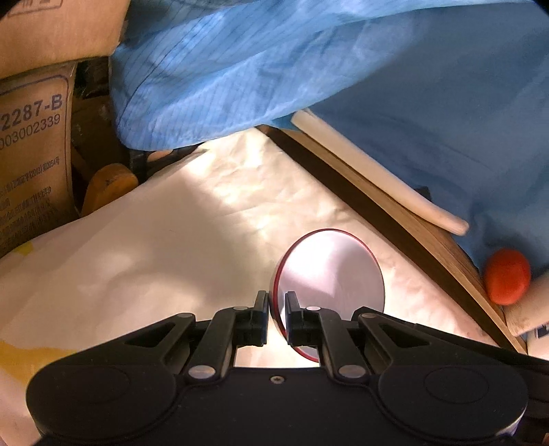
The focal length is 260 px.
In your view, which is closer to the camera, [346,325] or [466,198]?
[346,325]

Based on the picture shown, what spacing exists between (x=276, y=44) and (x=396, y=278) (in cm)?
25.7

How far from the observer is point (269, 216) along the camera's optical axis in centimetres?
25.3

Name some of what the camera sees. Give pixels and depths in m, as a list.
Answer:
- bowl (331, 274): 0.177 m

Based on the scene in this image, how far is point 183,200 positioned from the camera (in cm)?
21.8

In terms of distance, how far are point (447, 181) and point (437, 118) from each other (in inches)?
3.23

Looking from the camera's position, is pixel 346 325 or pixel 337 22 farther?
pixel 337 22

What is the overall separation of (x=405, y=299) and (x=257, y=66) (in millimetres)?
273

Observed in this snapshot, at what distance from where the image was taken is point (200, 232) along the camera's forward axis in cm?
21.2

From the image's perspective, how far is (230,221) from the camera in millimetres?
232

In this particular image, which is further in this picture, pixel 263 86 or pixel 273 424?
pixel 263 86

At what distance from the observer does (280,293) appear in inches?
5.64

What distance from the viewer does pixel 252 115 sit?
193 millimetres

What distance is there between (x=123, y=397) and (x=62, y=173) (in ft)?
0.55

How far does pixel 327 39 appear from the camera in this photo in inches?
5.77

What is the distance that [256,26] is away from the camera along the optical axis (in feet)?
0.35

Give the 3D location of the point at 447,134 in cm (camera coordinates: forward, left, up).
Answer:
(21.8, -18.6, 11.2)

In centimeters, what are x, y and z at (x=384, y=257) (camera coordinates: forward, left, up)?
(27.6, -12.3, -2.3)
